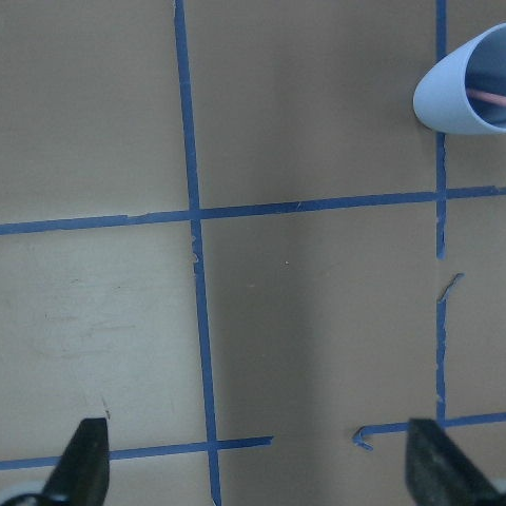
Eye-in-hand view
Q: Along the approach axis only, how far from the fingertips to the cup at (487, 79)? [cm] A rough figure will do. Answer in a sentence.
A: Only counting the approach direction, the cup at (487, 79) is forward of the fingertip plane by 29 centimetres.
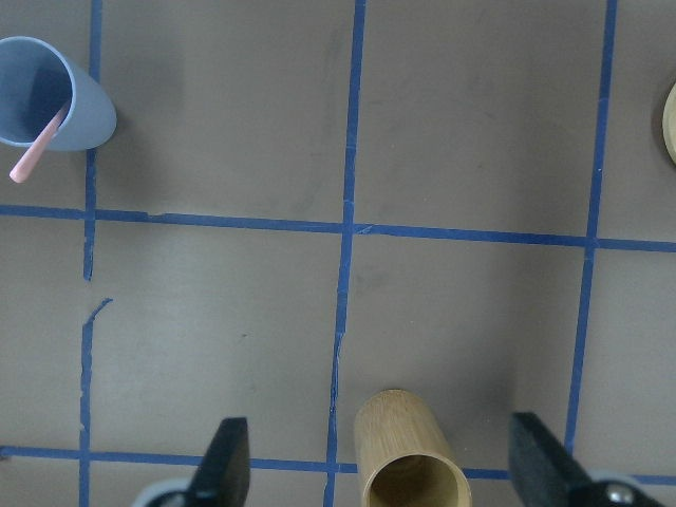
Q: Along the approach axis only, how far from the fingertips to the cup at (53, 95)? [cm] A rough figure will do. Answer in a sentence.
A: Only counting the approach direction, the cup at (53, 95) is forward of the fingertip plane by 29 centimetres.
